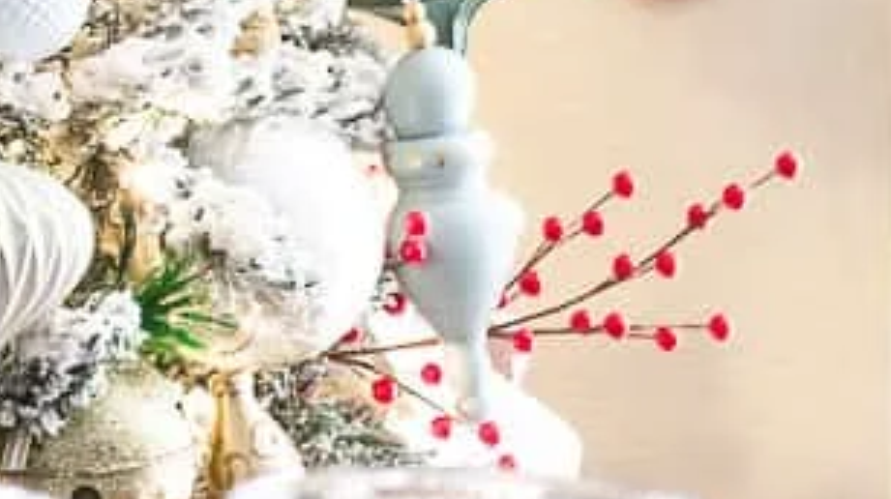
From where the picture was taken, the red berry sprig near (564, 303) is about 2.66 metres away.
